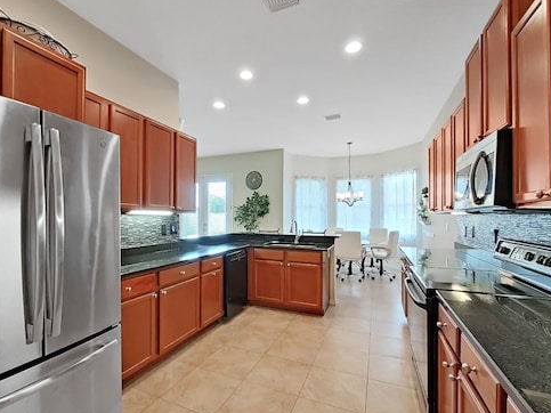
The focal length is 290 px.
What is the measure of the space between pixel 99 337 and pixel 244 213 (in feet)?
19.0

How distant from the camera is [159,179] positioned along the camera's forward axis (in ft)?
9.03

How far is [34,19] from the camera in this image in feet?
6.49

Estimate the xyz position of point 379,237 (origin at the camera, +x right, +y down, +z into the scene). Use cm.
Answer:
(249, 78, 723)

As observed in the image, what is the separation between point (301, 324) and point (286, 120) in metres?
3.39

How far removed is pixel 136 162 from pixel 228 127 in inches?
123

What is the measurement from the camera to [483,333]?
43.4 inches

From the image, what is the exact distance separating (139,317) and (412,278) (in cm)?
217

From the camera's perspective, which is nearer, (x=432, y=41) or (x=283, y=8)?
(x=283, y=8)

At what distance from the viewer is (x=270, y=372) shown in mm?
2362

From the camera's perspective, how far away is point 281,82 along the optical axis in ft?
12.0

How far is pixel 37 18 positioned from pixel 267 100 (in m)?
2.78

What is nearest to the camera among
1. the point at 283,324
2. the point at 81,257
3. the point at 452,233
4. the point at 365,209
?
the point at 81,257

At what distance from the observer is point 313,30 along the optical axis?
8.65 ft

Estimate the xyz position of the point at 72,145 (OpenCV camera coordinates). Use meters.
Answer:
(-1.01, -0.30, 1.33)

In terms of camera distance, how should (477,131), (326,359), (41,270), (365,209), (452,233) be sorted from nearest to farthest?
1. (41,270)
2. (477,131)
3. (326,359)
4. (452,233)
5. (365,209)

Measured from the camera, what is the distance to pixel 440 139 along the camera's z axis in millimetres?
3315

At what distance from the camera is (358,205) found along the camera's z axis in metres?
7.97

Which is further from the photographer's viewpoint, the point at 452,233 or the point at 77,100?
the point at 452,233

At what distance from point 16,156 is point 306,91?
3486mm

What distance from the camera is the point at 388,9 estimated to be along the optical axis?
2.42m

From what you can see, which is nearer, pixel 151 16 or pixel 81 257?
pixel 81 257

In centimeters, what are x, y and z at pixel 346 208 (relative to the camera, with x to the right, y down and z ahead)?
(189, 6, 806)
